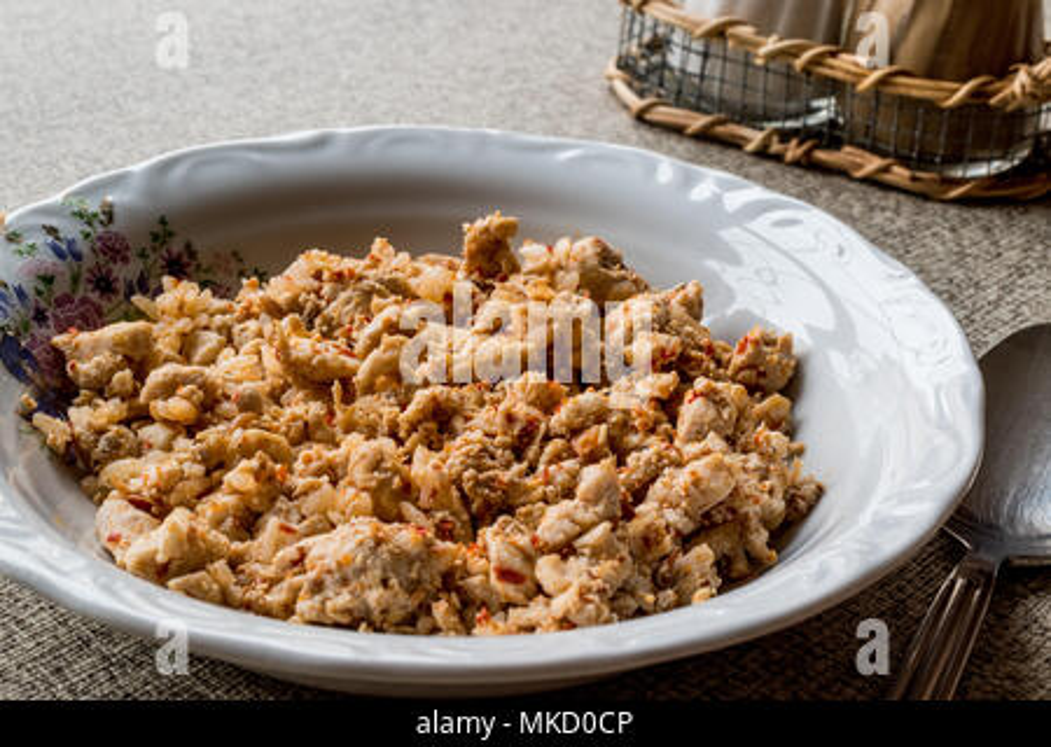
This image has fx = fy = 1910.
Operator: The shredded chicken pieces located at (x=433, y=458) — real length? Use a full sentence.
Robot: A ruler laid along the shredded chicken pieces located at (x=433, y=458) would read about 16.5 centimeters.
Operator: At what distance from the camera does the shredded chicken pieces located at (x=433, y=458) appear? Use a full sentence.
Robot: The camera's distance to the shredded chicken pieces located at (x=433, y=458) comes out to 40.7 centimeters.
